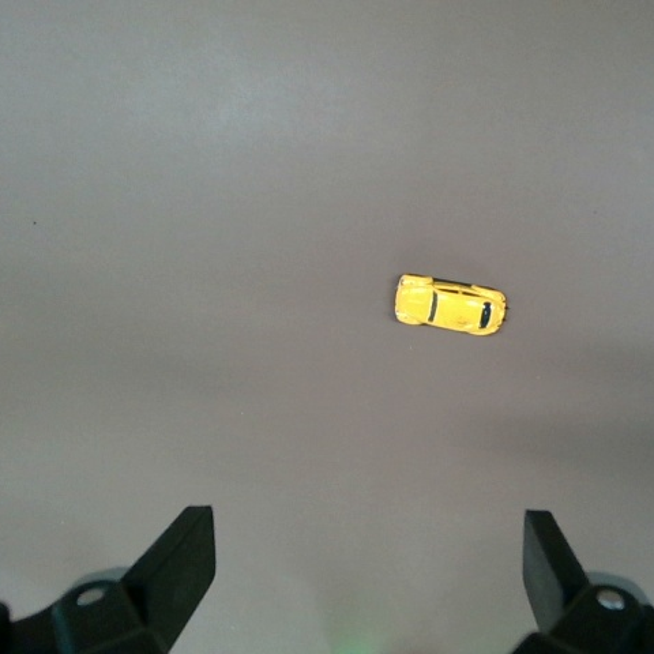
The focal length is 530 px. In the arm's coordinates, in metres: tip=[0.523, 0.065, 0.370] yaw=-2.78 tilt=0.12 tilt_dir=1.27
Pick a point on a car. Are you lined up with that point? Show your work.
Car: pixel (448, 307)
Spot straight below the gripper: (420, 314)
Gap right in the picture ≈ 0.027 m
Gap up in the picture ≈ 0.008 m
Picture right, in the arm's axes = (cos(yaw), sin(yaw)) = (cos(-2.78), sin(-2.78)) = (-0.935, -0.354)
Picture up, in the arm's axes = (-sin(yaw), cos(yaw)) = (0.354, -0.935)
Move = gap right × picture right + gap up × picture up = 0.027 × (-0.935, -0.354) + 0.008 × (0.354, -0.935) = (-0.022, -0.017) m
New position = tip + move = (0.523, 0.065) + (-0.022, -0.017) = (0.501, 0.048) m
Distance to move = √((-0.022)² + (-0.017)²) = 0.028 m
Lined up (within 0.02 m)? 0.028 ≥ 0.02, so no
